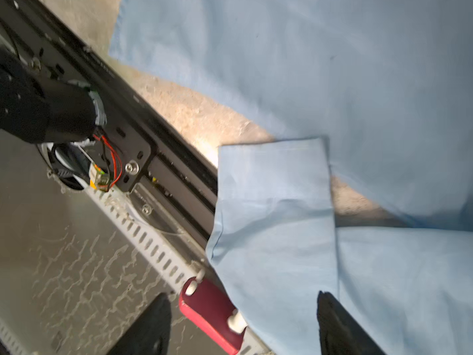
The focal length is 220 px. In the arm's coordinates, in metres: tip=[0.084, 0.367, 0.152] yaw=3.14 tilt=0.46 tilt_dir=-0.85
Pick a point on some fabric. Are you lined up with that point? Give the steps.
Fabric: pixel (410, 69)
Going straight down, the gripper lands at: (281, 217)
Error right in the picture ≈ 0.098 m
Error up in the picture ≈ 0.119 m
Picture right, in the arm's axes = (cos(yaw), sin(yaw)) = (cos(3.14), sin(3.14)) = (-1.000, 0.002)
Picture up, in the arm's axes = (-sin(yaw), cos(yaw)) = (-0.002, -1.000)
Move = error right * picture right + error up * picture up = 0.098 * (-1.000, 0.002) + 0.119 * (-0.002, -1.000) = (-0.098, -0.119) m
New position = tip + move = (0.084, 0.367) + (-0.098, -0.119) = (-0.014, 0.248) m
Length of the move = sqrt((-0.098)^2 + (-0.119)^2) = 0.154 m
Lined up (within 0.02 m)? 0.154 >= 0.02, so no
